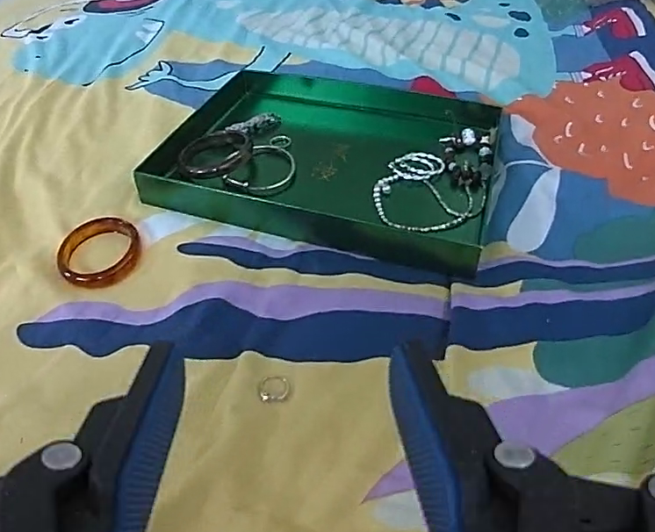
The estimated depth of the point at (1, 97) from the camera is 63.8 cm.
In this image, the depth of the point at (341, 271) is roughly 40.1 cm.
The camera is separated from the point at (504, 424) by 30.2 cm.
